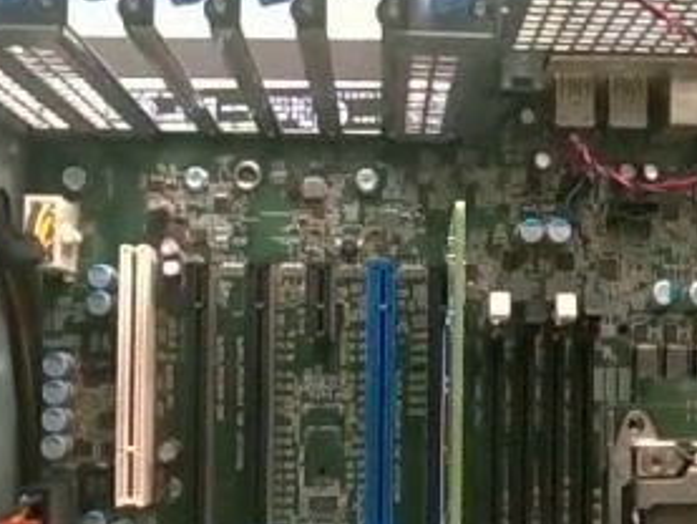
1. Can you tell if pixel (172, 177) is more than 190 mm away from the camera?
yep
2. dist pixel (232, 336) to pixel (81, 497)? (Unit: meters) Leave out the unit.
0.074
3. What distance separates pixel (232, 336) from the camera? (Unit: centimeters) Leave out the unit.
34.0
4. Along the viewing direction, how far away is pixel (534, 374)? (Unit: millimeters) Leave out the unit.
332
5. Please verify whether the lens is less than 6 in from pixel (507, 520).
nope
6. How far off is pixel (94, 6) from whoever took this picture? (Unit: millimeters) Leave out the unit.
244
